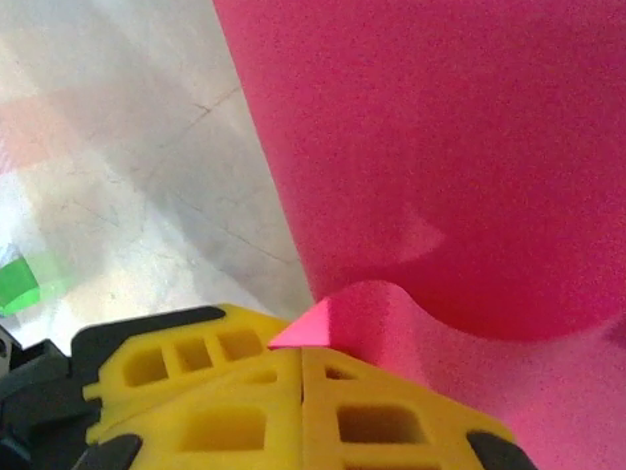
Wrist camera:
The sheet at pixel (472,60) lies to the gripper's right.
The axial distance from the jaws to the sheet at pixel (472,60) is 2.2 cm.
In the gripper's camera frame, the direction toward the sheet at pixel (472,60) is up.
